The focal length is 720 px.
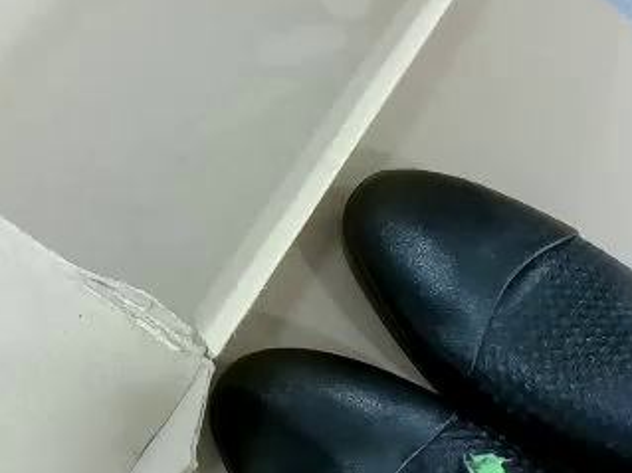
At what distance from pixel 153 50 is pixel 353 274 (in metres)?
0.121

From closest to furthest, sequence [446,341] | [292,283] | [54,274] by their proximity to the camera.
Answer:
[54,274], [446,341], [292,283]

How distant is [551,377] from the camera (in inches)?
9.20

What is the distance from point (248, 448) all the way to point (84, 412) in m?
0.097

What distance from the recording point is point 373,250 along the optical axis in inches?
10.23

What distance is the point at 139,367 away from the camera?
0.142 m

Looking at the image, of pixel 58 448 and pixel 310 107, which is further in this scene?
pixel 310 107

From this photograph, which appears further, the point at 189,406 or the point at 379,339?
the point at 379,339

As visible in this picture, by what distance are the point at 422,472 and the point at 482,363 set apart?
44 mm

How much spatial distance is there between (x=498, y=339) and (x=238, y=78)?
0.145m

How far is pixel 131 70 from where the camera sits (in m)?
0.278

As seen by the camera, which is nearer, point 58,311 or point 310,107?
point 58,311

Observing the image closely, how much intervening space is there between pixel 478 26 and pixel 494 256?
0.126 m

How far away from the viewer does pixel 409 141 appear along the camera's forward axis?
0.299 meters

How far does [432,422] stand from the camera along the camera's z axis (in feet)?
0.764

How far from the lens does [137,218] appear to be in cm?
26.7

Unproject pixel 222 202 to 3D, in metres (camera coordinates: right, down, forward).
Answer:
(-0.036, -0.013, 0.275)

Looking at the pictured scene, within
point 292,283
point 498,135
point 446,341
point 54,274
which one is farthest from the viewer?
point 498,135

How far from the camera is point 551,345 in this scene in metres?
0.238

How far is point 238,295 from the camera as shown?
14.9cm

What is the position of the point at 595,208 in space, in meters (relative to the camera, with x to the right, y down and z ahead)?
(0.129, -0.013, 0.315)

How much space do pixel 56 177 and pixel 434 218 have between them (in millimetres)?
143

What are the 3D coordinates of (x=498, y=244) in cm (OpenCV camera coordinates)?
(6.6, 0.3, 25.3)
